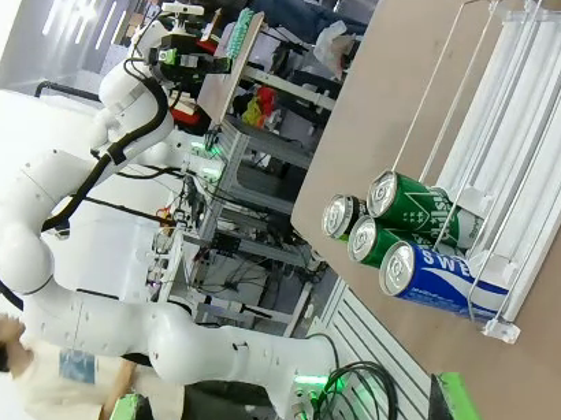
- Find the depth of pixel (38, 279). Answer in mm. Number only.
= 790
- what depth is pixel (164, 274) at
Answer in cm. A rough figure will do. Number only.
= 272
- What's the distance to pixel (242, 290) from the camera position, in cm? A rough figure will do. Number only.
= 355
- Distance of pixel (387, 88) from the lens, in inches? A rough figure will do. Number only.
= 35
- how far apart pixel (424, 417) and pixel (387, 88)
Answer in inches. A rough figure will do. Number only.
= 23
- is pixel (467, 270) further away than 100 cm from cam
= Nope
